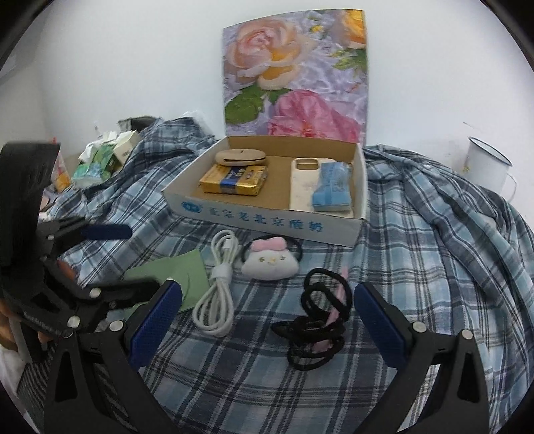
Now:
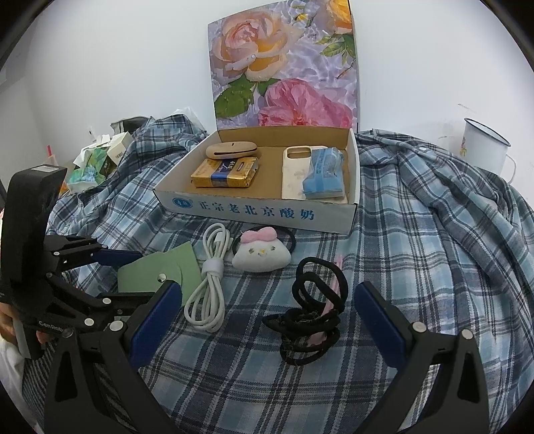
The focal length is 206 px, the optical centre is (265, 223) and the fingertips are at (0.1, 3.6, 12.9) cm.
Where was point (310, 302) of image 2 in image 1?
[316, 311]
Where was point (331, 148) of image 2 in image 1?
[340, 163]
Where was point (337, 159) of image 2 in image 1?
[345, 173]
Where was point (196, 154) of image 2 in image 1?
[205, 158]
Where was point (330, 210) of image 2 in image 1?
[338, 223]
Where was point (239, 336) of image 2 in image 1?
[247, 341]
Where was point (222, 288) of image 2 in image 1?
[231, 294]
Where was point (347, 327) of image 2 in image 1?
[351, 335]
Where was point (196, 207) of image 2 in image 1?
[205, 212]
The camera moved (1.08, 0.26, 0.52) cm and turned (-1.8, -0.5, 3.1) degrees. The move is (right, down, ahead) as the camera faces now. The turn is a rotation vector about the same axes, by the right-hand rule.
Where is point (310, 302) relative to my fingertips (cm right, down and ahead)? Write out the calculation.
In image 1: (316, 311)
Lens distortion: too large to triangulate
Estimated depth ≈ 13.7 cm
Right of the camera ≈ 3.2 cm
Down from the camera ≈ 5.7 cm
From the fingertips = (right, down, depth) - fingertips = (3.2, 5.7, 13.7) - (0.1, 3.6, 12.9) = (3.1, 2.1, 0.8) cm
Between the fingers? no
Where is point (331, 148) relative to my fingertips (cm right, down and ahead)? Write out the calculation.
In image 1: (340, 163)
Lens distortion: small
With the camera's turn undone = (340, 163) rotated by (1.8, 0.5, -3.1) degrees = (339, 152)
Disparity in x = 339 - 331 = 8 px, too small to triangulate
Estimated depth ≈ 21.5 cm
Right of the camera ≈ 7.4 cm
Down from the camera ≈ -8.5 cm
From the fingertips = (right, down, depth) - fingertips = (7.4, -8.5, 21.5) - (0.1, 3.6, 12.9) = (7.3, -12.1, 8.6) cm
Between the fingers? no
